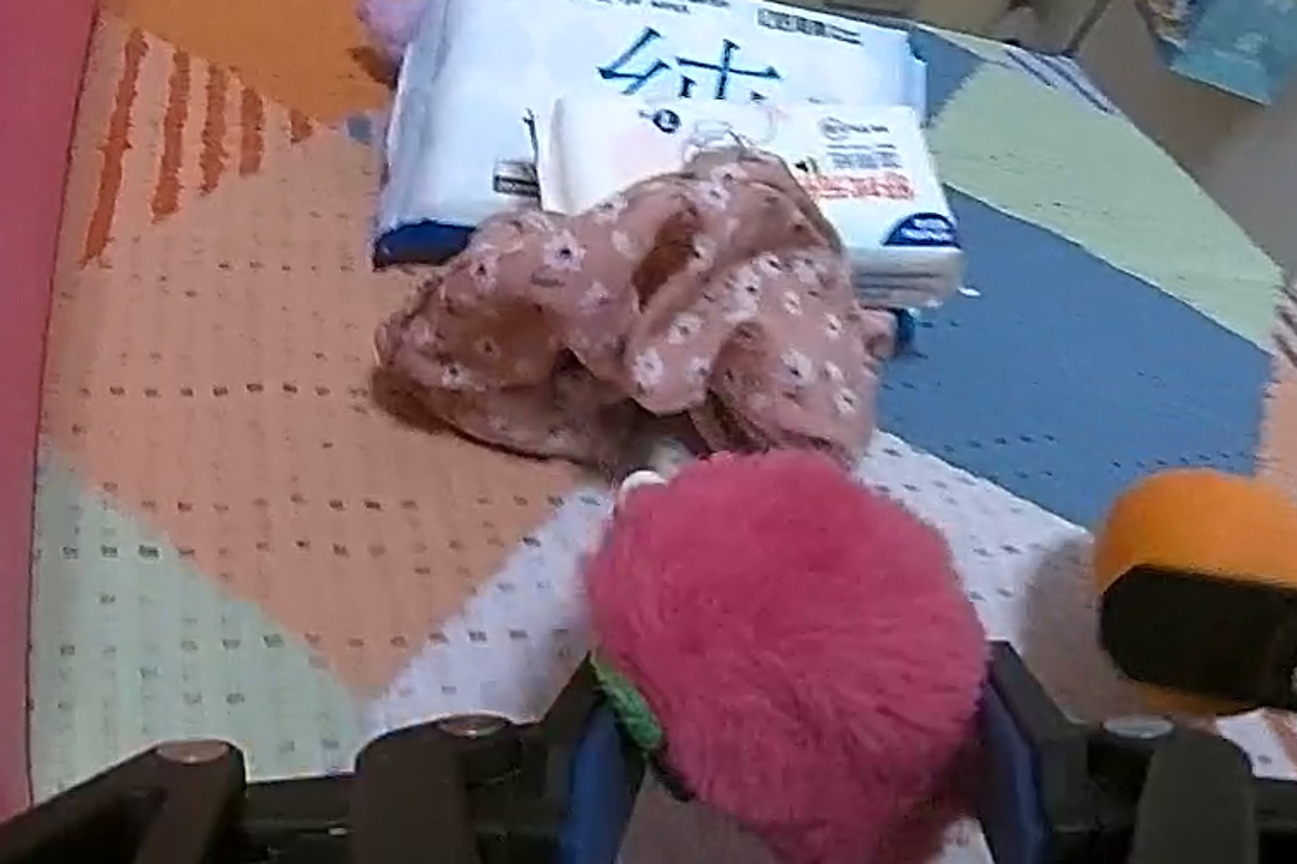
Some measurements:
The fluffy magenta pompom doesn't move, so does the floral pink cloth at <706, 292> have to travel farther from the camera or closer to the camera to get to it?
(A) closer (B) farther
A
Hey, can you tell me if the fluffy magenta pompom is narrower than 10 cm?
(A) No (B) Yes
B
The fluffy magenta pompom stays where it is. Does the floral pink cloth at <706, 292> need to move up or down in the image to get there?
(A) down (B) up
A
